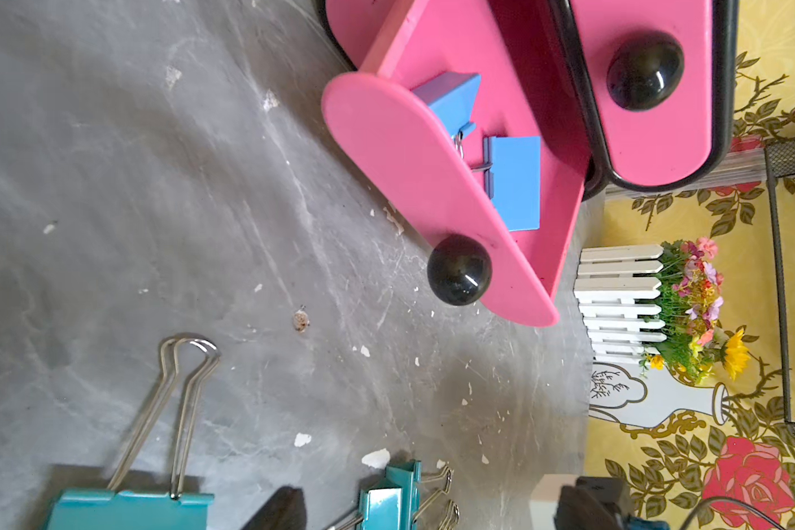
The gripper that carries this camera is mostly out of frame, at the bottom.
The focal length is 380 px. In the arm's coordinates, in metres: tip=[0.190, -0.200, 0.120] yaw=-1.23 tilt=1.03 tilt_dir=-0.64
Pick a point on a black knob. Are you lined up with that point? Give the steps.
Black knob: at (646, 66)
Spot straight below the gripper: (206, 426)
Offset right in the picture ≈ 0.110 m
Offset up in the picture ≈ 0.146 m
Picture right, in the arm's axes = (cos(yaw), sin(yaw)) = (cos(-1.23), sin(-1.23)) = (0.334, -0.942)
Picture up, in the arm's axes = (-sin(yaw), cos(yaw)) = (0.942, 0.334)
Move = offset right · picture right + offset up · picture up = 0.110 · (0.334, -0.942) + 0.146 · (0.942, 0.334) = (0.174, -0.055) m
Goal = tip + move = (0.190, -0.200) + (0.174, -0.055) = (0.364, -0.255) m
Length of the move = √(0.174² + (-0.055)²) = 0.182 m
Lined up (within 0.02 m)? 0.182 ≥ 0.02, so no
